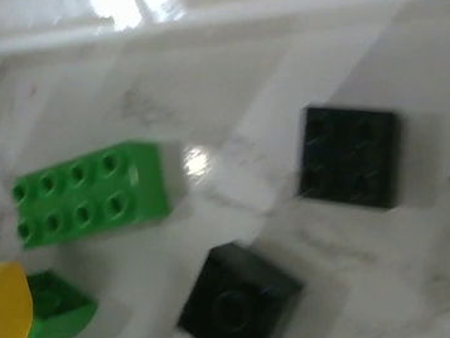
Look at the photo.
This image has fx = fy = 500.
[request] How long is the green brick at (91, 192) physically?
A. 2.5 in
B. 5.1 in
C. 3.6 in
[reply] A.
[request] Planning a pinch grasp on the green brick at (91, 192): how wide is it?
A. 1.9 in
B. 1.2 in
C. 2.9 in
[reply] B.
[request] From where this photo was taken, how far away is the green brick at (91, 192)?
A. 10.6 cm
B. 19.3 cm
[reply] B.
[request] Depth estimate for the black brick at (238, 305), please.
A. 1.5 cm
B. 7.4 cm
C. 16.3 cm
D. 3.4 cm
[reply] C.
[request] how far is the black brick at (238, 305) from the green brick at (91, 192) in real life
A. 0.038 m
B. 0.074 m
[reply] B.
